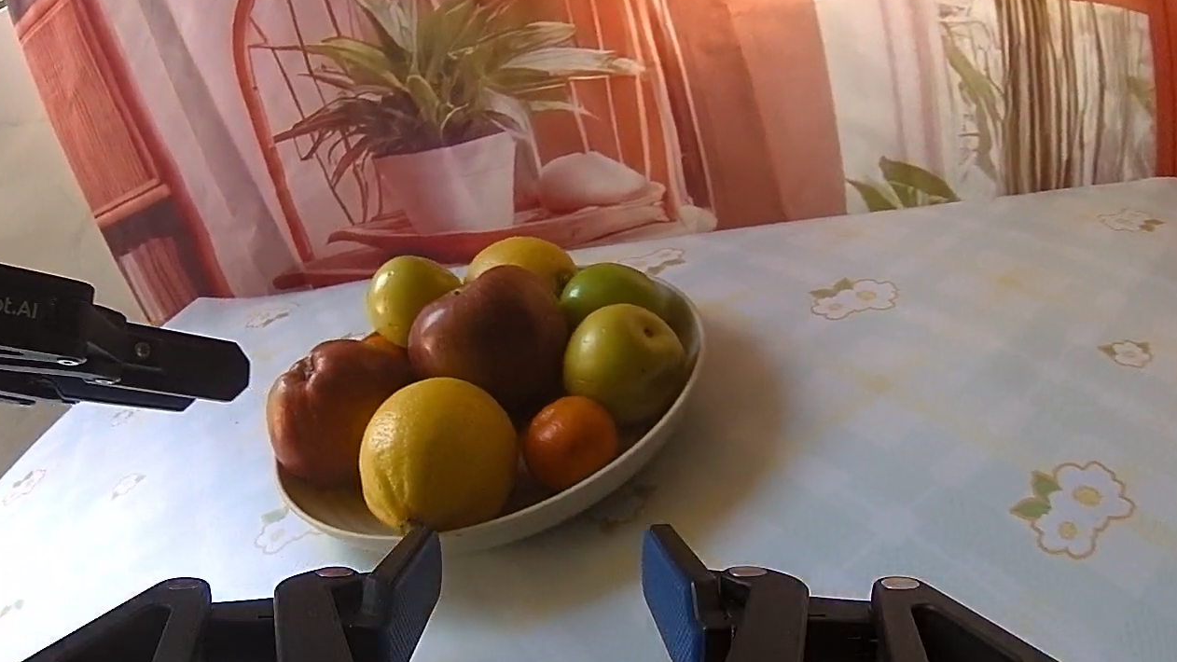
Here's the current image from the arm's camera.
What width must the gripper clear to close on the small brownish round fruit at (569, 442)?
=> about 3.3 centimetres
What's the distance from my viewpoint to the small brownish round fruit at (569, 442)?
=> about 23.5 centimetres
